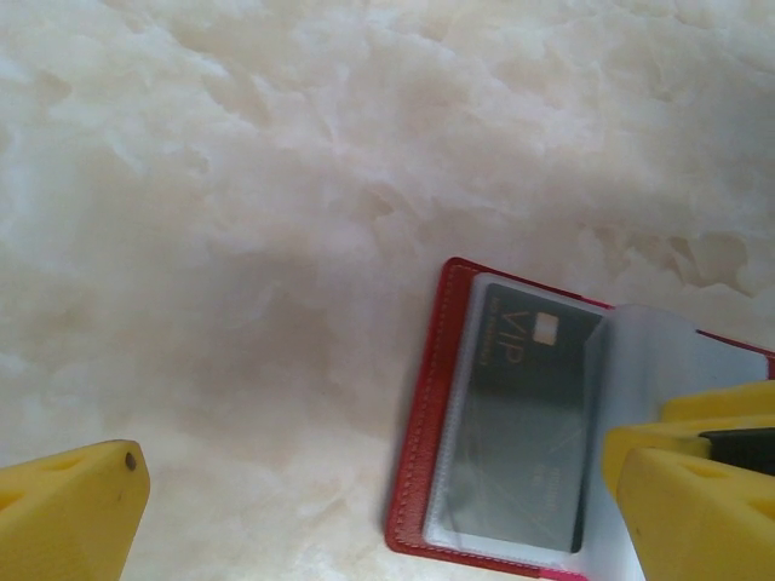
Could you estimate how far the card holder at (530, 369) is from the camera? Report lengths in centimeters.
17.1 centimeters.
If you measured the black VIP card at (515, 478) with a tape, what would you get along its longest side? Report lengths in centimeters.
8.6 centimeters.
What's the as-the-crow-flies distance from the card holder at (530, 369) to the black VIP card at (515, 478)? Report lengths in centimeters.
3.8 centimeters.
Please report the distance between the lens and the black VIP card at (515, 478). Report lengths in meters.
0.163 meters.
